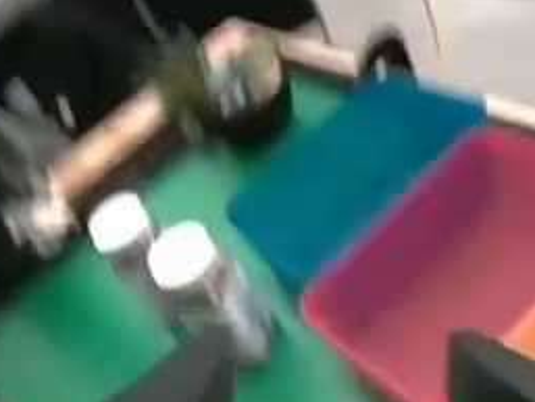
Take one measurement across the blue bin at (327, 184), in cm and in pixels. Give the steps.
Actual span: about 18.9 cm
Opposite edges: (257, 249), (434, 92)
Span in the image = sqrt((434 - 257)^2 + (249 - 92)^2) = 237 px
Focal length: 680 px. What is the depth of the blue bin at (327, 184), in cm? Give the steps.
Depth = focal length * actual span / span in the image = 680 * 18.9 / 237 = 54.2 cm
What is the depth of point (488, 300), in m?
0.451
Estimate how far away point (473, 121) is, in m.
0.501
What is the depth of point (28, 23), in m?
0.979
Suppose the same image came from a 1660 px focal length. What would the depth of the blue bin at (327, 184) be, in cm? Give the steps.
Depth = focal length * actual span / span in the image = 1660 * 18.9 / 237 = 132.4 cm
